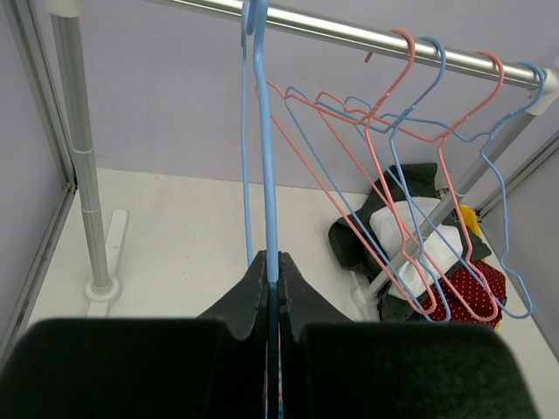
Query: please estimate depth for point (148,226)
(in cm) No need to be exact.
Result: I'd estimate 74 cm.
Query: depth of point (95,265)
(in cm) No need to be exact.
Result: About 54 cm.
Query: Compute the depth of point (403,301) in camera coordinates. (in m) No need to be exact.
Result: I'd say 0.68 m.
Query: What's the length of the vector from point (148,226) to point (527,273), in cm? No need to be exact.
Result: Looks like 102 cm.
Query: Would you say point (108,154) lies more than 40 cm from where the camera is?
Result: yep
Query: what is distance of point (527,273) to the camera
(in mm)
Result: Roughly 950 mm from the viewpoint.
